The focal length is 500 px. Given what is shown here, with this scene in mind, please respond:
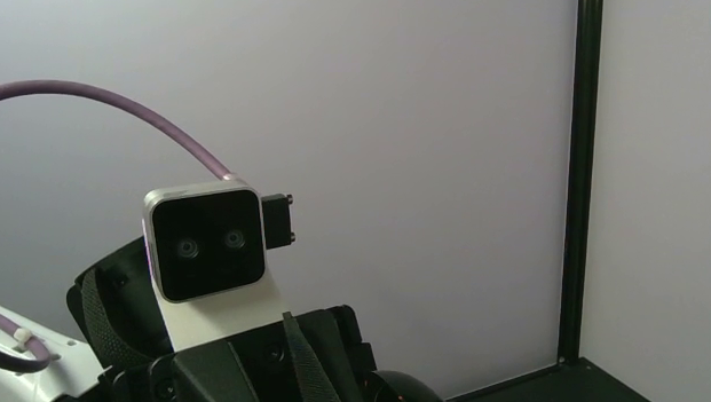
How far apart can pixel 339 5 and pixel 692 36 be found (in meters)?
0.479

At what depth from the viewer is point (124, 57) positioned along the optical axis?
61.0 centimetres

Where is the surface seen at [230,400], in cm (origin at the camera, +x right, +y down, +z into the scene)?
(-3.8, 6.2, 15.9)

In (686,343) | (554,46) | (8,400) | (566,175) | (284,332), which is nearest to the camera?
(284,332)

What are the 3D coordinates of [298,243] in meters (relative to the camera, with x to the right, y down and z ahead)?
(-0.080, 0.060, 0.723)

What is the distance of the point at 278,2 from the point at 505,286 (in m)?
0.587

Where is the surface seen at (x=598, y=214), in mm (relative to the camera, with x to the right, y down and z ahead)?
(427, 24, 835)

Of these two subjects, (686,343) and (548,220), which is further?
(548,220)

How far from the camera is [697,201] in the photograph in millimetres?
646

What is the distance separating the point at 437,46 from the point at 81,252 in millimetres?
556

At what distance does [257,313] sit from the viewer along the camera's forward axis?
20.1cm

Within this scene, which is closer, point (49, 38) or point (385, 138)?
point (49, 38)

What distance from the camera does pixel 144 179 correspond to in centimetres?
65.7

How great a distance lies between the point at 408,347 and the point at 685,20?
0.637m

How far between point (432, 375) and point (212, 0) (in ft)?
2.181

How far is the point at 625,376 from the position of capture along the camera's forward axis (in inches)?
32.26

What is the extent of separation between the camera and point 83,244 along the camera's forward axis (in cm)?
65.4

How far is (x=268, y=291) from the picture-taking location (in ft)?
0.691

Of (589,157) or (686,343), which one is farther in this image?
(589,157)

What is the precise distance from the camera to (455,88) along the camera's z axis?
0.747 m

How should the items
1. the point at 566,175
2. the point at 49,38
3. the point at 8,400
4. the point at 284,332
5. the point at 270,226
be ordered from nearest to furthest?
the point at 284,332
the point at 270,226
the point at 8,400
the point at 49,38
the point at 566,175

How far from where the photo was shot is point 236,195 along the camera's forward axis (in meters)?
0.200

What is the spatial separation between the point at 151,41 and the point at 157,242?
503mm
